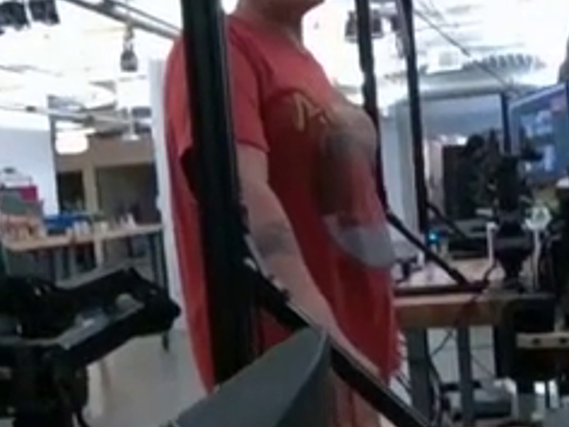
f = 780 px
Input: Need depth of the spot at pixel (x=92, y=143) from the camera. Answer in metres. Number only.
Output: 6.21
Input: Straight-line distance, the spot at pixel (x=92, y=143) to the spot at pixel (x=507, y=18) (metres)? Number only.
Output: 3.23
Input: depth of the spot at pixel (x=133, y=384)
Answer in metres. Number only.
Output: 4.50
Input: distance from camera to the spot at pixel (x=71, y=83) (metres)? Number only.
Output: 6.18
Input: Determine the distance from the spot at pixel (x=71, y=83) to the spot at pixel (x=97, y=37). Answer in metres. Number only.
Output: 0.40
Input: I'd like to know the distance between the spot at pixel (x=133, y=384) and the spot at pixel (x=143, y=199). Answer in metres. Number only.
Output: 1.97
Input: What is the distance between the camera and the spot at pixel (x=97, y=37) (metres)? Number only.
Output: 6.08
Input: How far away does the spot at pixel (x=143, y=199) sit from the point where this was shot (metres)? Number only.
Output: 6.15
